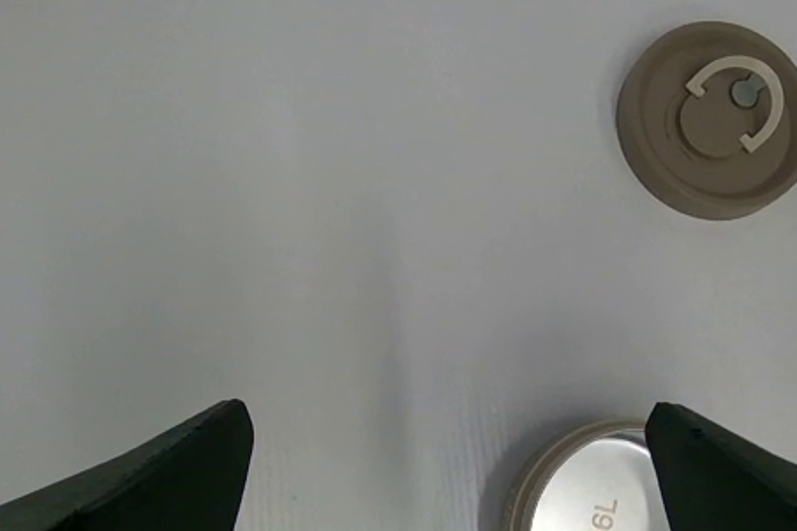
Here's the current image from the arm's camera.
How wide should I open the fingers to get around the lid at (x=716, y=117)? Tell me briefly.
Close to 11.3cm.
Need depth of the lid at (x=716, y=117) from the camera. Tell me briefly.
Around 39.0cm.
